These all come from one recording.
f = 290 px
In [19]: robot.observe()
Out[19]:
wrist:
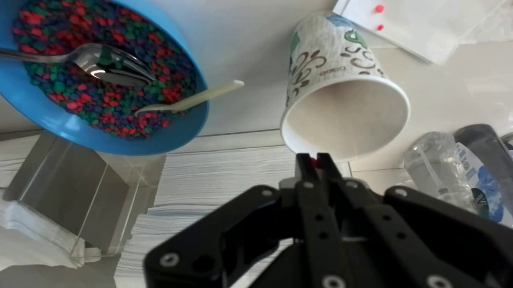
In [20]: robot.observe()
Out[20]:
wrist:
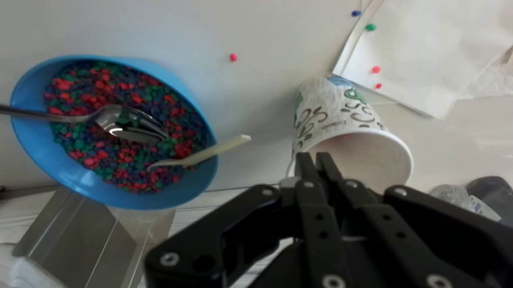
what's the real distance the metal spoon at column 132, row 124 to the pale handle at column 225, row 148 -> 10.2 cm
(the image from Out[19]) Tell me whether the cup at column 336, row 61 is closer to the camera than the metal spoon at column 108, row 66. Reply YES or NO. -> YES
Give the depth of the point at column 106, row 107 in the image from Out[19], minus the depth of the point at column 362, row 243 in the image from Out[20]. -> 19.9 cm
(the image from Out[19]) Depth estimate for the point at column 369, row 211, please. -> 10.0 cm
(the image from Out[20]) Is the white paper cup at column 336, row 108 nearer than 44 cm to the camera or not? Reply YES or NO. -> YES
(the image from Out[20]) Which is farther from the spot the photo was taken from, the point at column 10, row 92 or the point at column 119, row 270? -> the point at column 119, row 270
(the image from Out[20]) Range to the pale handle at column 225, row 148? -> 24.5 cm
